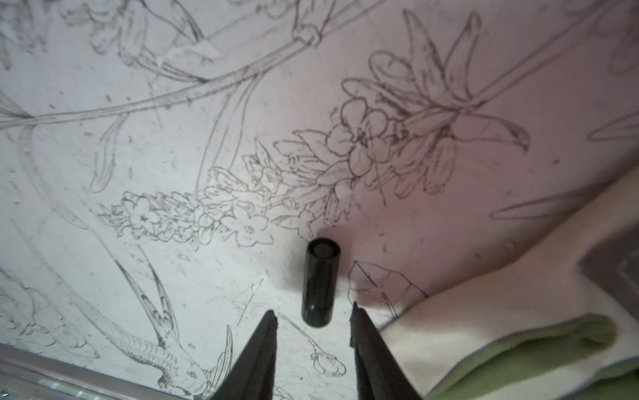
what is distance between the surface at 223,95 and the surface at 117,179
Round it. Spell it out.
Six centimetres
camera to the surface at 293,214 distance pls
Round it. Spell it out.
Nine centimetres
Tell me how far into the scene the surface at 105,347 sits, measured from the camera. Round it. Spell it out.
Seventeen centimetres
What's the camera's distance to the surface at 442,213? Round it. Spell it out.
Eight centimetres
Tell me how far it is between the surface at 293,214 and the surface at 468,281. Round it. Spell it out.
Seven centimetres
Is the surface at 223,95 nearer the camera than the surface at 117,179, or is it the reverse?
The surface at 223,95
